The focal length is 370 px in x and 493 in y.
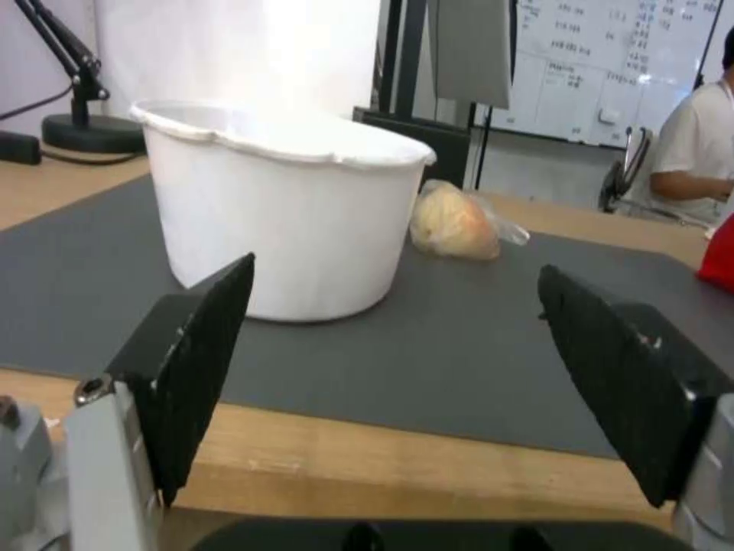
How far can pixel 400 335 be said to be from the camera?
10.65 inches

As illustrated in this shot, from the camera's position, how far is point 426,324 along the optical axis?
288mm

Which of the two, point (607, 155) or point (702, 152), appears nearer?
point (702, 152)

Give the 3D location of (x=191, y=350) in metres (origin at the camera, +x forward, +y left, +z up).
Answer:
(0.089, 0.042, -0.013)

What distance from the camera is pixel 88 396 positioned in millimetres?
72

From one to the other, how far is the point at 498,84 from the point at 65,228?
180.1cm

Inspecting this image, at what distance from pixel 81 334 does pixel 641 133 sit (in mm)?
2611

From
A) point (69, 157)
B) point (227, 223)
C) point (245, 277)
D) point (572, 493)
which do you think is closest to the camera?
point (245, 277)

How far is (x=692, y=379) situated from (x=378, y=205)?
0.607 ft

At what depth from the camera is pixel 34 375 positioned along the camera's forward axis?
0.183m

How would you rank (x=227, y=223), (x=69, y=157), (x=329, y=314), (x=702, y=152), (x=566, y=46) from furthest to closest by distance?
1. (x=566, y=46)
2. (x=702, y=152)
3. (x=69, y=157)
4. (x=329, y=314)
5. (x=227, y=223)

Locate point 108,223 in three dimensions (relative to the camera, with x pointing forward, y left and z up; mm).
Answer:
(345, 243, 39)

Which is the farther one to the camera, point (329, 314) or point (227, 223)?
point (329, 314)

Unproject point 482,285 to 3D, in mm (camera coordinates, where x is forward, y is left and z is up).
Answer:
(363, -113, -5)

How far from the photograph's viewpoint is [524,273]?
0.409m

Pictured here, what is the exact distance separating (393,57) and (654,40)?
265.0 cm

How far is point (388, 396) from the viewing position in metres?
0.216

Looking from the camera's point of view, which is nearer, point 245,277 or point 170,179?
point 245,277

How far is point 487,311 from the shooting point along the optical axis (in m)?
0.320

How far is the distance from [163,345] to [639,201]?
2.471 metres

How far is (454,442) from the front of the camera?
0.198 m

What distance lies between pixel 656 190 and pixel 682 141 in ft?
0.642

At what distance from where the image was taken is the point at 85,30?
0.674 m
